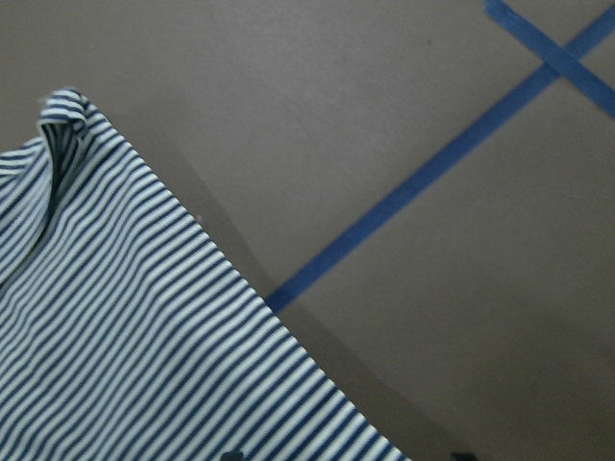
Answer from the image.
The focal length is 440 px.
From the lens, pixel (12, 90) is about 11 inches away.
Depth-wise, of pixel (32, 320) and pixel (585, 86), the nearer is pixel (585, 86).
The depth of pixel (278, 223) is 9 inches.
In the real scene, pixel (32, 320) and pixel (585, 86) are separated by 12 inches, point to point.
